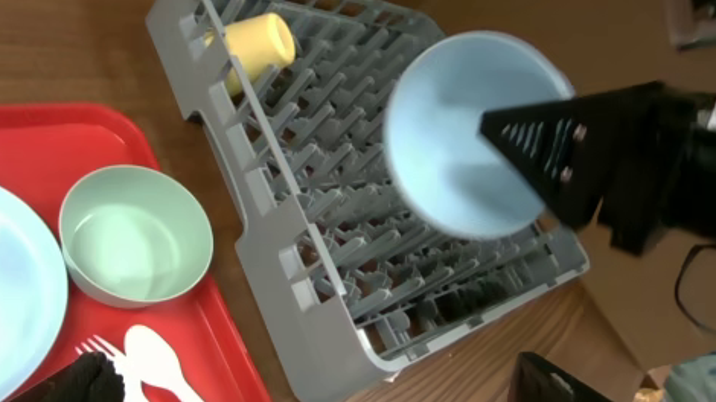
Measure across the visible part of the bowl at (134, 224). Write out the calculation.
True size ≈ 11.6 cm
Opposite edges: (117, 166), (153, 302)
Size in pixels = √((153 - 117)² + (302 - 166)²) = 141 px
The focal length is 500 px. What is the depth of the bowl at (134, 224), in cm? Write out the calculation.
Depth = focal length · true size / size in pixels = 500 · 11.6 / 141 = 41.1 cm
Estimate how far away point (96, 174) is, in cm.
38.7
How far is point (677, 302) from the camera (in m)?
0.770
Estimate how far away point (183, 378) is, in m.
0.377
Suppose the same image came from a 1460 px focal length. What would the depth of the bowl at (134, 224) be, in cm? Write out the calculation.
Depth = focal length · true size / size in pixels = 1460 · 11.6 / 141 = 120.1 cm
